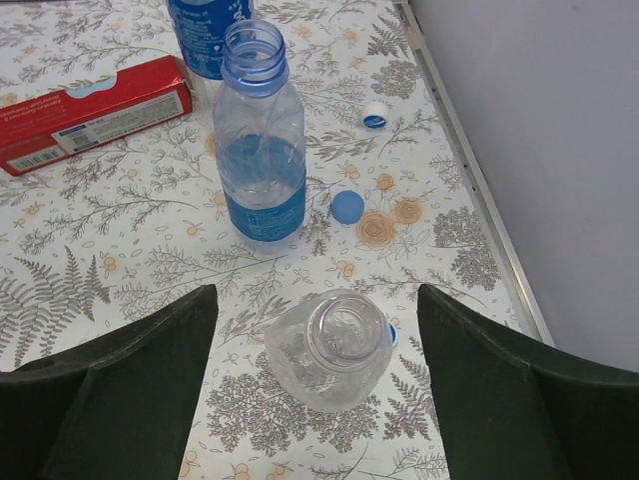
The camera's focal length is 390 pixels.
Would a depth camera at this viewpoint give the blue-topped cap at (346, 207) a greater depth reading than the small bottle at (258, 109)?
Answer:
yes
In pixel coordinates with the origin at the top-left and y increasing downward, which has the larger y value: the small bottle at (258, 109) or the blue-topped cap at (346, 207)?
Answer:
the blue-topped cap
